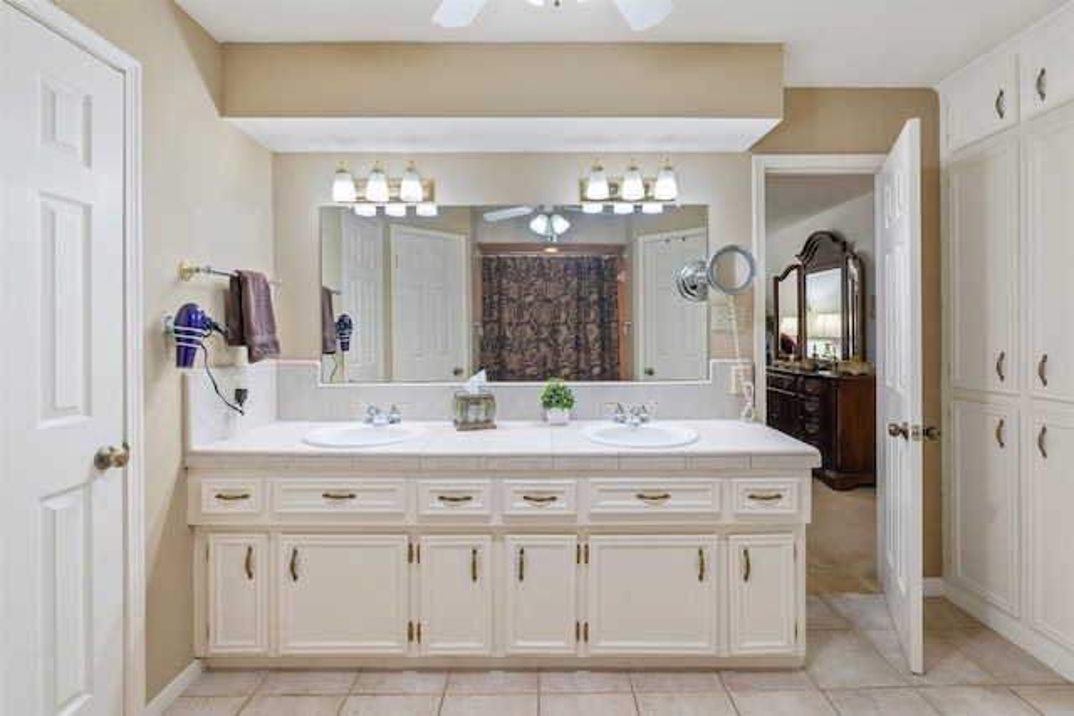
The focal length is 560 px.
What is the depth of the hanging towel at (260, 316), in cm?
224.2
